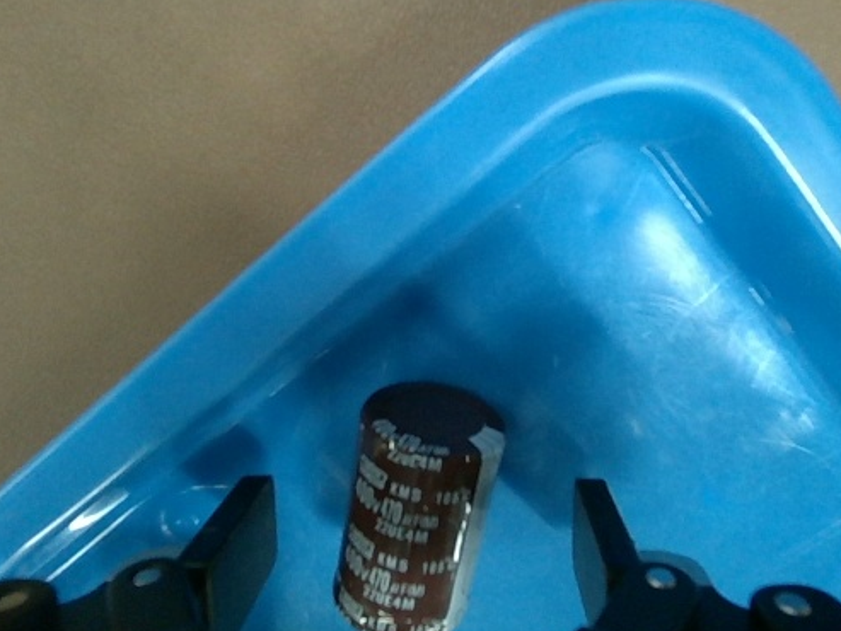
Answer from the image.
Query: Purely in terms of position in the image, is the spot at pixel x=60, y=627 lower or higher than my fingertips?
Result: lower
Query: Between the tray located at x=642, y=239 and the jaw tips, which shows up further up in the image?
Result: the tray located at x=642, y=239
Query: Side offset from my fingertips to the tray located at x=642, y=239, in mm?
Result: right 47 mm
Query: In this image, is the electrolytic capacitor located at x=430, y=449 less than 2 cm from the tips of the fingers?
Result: no
